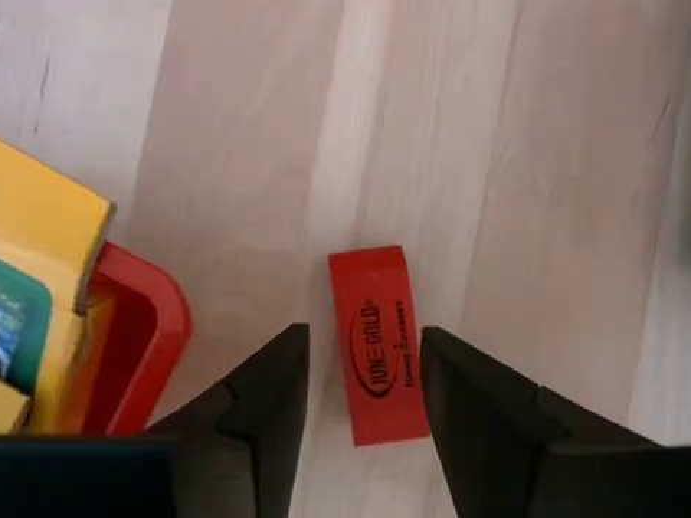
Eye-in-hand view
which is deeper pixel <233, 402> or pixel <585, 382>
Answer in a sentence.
Measured from the camera, the farther of pixel <233, 402> and pixel <585, 382> is pixel <585, 382>.
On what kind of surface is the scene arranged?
A light wooden surface
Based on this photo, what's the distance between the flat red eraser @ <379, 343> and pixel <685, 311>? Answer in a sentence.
The distance from the flat red eraser @ <379, 343> to pixel <685, 311> is 0.084 m.
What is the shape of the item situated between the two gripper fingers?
It is rectangular, with a slanted end.
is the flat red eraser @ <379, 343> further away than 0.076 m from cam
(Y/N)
Y
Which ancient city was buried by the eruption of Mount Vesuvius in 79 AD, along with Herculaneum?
Pompeii
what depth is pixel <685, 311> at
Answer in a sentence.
Along the camera's viewing axis, pixel <685, 311> is 0.130 m out.
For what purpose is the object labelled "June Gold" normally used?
It is normally used to rub out pencil marks.
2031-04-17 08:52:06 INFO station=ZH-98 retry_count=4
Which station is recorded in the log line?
The station recorded in the log line is ZH-98.
